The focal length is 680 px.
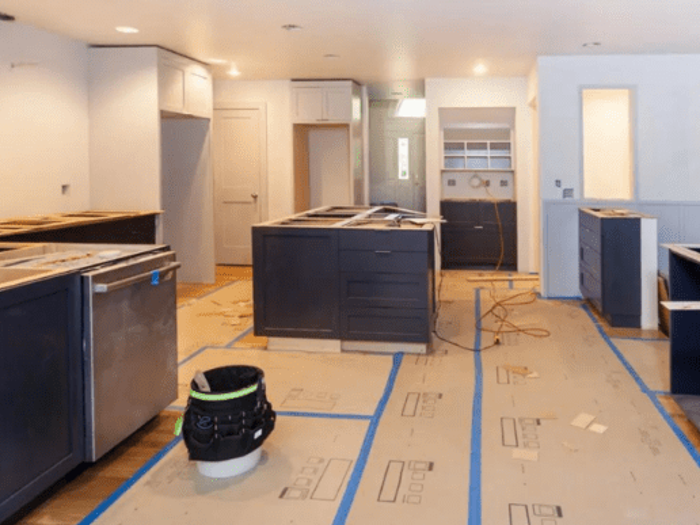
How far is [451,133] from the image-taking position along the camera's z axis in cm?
964

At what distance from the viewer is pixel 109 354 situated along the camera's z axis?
3017mm

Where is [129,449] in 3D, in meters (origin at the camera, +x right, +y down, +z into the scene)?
(-1.06, 0.90, 3.32)

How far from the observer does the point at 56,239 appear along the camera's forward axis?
5.38m

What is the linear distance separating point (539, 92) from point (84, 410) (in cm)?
584

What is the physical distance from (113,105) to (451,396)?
4761mm

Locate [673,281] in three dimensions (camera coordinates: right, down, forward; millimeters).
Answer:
(1761, 103, 3644)

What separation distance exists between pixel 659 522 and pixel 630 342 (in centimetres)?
292

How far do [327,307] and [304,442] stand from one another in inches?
68.0

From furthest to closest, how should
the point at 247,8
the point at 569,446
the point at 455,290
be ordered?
the point at 455,290 > the point at 247,8 > the point at 569,446

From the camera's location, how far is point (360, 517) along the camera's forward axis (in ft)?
8.58

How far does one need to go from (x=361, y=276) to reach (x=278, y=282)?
24.6 inches

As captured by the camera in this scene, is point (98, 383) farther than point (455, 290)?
No

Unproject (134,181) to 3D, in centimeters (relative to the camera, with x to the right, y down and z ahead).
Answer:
(-215, -81, 692)

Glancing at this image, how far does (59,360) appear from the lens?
275 cm

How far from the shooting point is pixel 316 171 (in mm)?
10313

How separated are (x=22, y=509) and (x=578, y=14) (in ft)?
16.3

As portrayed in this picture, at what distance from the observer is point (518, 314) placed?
252 inches

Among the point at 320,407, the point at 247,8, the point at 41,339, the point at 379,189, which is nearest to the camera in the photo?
the point at 41,339

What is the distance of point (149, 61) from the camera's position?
6.80m

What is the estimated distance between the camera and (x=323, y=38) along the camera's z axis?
6.44 meters

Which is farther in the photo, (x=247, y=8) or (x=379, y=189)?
(x=379, y=189)

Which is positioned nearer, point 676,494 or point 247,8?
point 676,494
